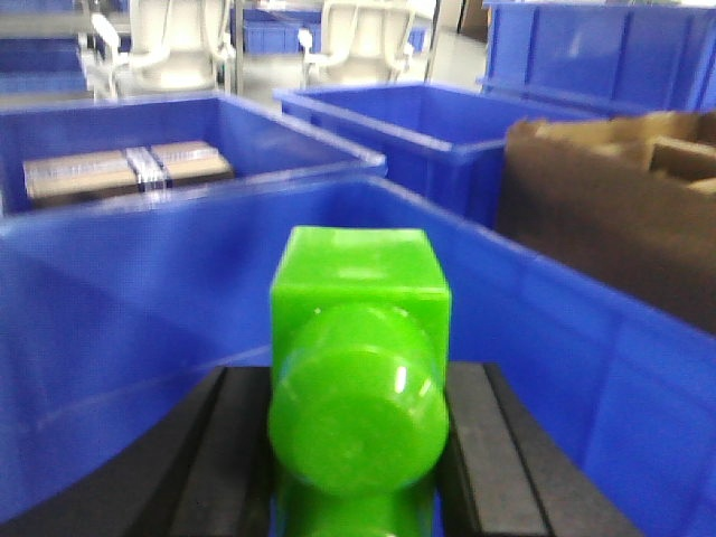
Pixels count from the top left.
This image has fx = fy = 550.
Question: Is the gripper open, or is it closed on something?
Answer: Closed on something

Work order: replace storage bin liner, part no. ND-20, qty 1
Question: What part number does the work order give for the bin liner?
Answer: ND-20

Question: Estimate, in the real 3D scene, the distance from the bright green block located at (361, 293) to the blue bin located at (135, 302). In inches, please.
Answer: 15.4

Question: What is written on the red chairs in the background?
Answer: The chairs in the background are white or cream, not red, and no writing can be seen on them.

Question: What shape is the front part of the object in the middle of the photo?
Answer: Its front part is rounded, with a circular outline.

